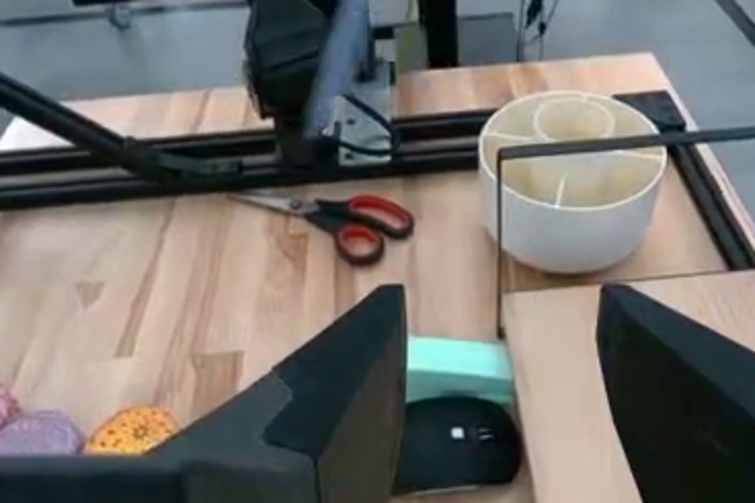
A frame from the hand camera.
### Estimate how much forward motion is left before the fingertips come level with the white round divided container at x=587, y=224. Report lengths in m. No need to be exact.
0.38 m.

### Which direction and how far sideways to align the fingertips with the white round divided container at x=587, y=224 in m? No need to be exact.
0.10 m right.

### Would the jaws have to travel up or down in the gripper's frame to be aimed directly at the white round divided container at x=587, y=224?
Down.

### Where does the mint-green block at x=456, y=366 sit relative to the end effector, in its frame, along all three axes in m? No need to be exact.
0.00 m left, 0.21 m down and 0.29 m forward.

